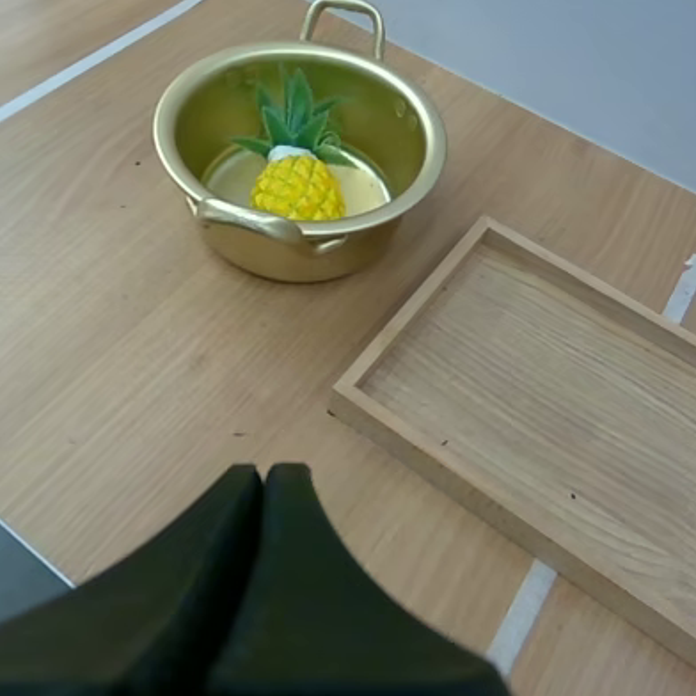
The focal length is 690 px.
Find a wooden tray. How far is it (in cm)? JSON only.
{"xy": [693, 492], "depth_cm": 34.9}
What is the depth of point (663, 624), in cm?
30.1
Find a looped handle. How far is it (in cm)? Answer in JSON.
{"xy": [334, 0], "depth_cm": 43.8}
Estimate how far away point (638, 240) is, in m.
0.465
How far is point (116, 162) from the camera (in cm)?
45.8
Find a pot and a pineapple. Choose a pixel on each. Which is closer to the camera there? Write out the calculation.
Pot: pixel (389, 125), depth ≈ 44.5 cm
Pineapple: pixel (295, 187), depth ≈ 38.0 cm
Compare the depths: 38.0 < 44.5
Answer: pineapple
